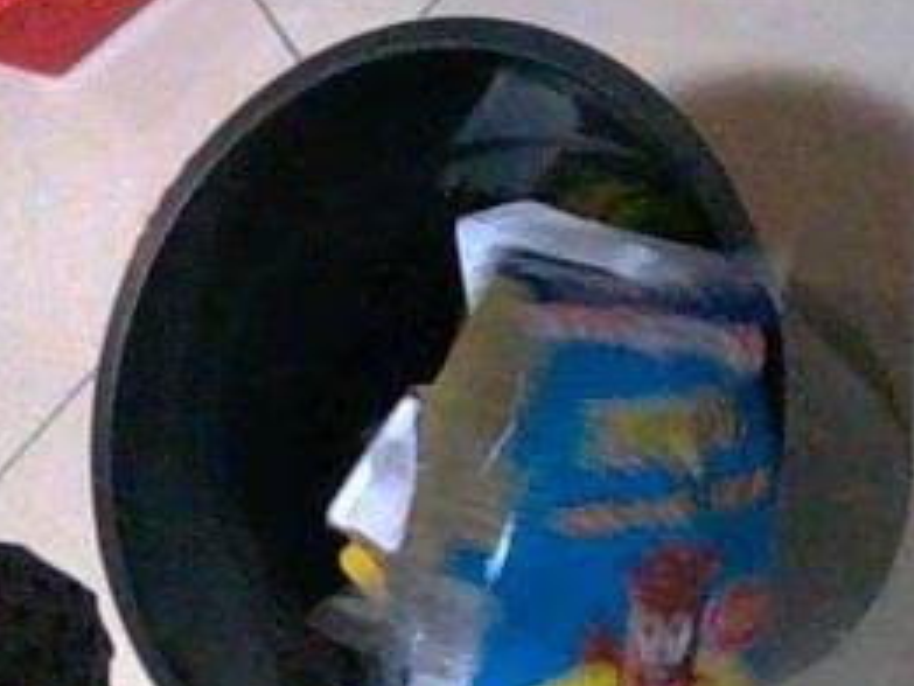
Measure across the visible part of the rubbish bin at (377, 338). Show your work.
Actual span ≈ 24.8 cm
Opposite edges: (154, 674), (576, 42)
Apparent span = √((576 − 154)² + (674 − 42)²) = 760 px
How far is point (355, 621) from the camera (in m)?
0.533
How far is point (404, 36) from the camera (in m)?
0.439
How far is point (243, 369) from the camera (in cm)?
54.6
